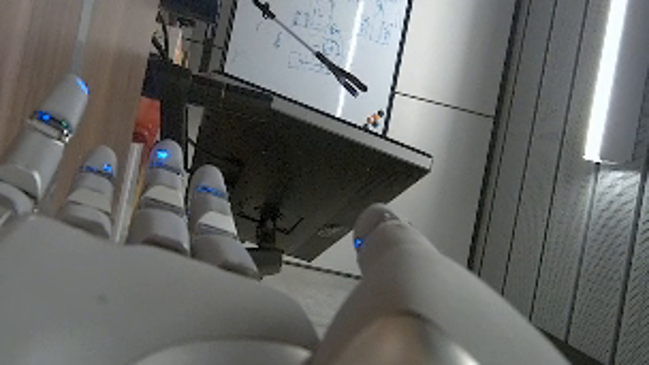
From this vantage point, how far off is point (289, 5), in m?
About 2.012 metres

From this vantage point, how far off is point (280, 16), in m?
About 2.009 metres

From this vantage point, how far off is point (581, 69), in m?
About 2.106 metres

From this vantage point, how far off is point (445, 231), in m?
About 2.602 metres

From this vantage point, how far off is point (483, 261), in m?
About 2.519 metres

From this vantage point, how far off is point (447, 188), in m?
About 2.580 metres

